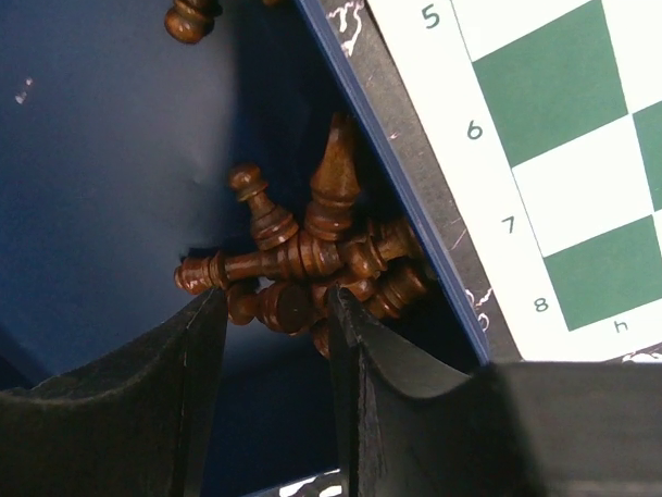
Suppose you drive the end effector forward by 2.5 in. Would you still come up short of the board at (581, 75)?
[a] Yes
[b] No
b
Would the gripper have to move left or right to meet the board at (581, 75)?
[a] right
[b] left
a
